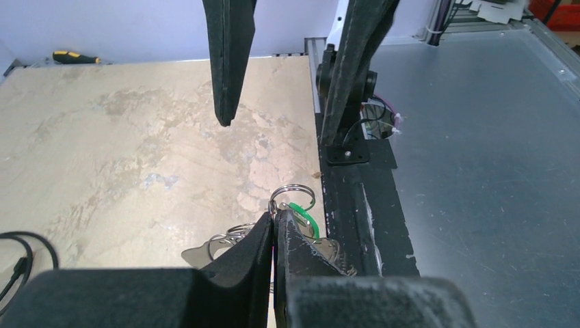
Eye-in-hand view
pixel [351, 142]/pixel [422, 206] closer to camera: pixel [422, 206]
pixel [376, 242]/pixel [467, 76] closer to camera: pixel [376, 242]
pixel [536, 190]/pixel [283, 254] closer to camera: pixel [283, 254]
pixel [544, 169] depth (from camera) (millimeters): 466
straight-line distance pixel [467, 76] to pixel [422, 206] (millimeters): 359
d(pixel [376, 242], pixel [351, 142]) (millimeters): 182
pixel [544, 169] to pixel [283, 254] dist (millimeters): 552
